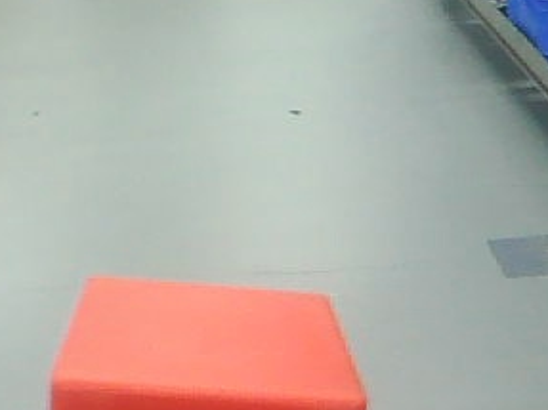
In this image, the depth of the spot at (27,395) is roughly 1.58 meters.
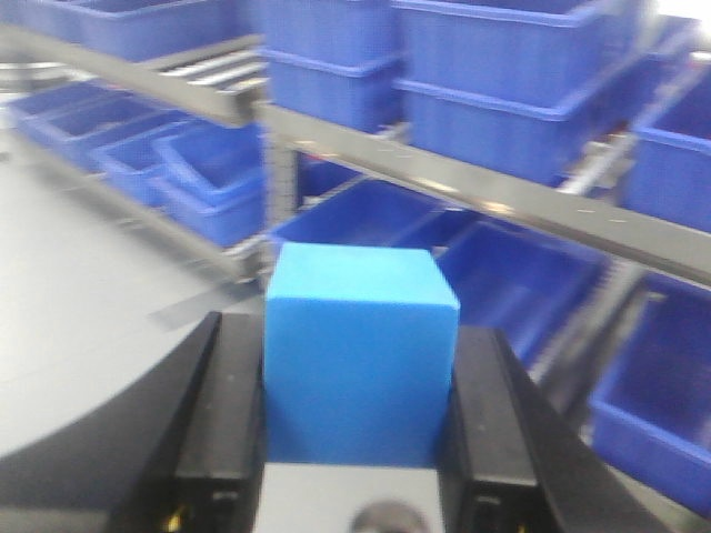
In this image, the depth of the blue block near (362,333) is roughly 0.10 meters.
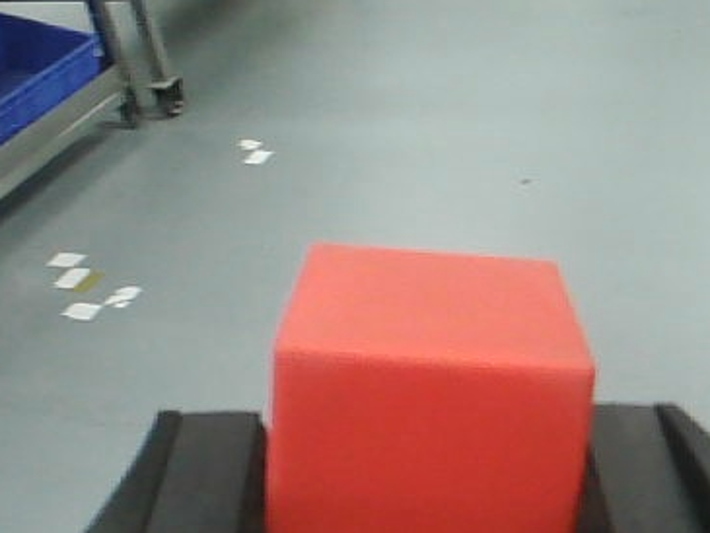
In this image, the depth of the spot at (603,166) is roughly 2.04 meters.
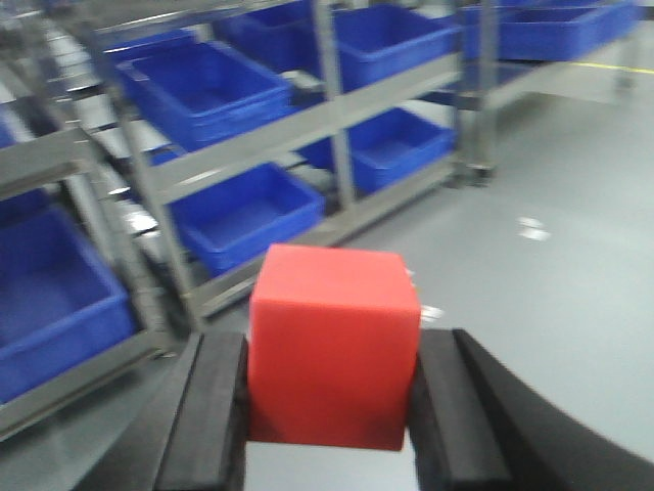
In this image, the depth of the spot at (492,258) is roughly 1.72 meters.
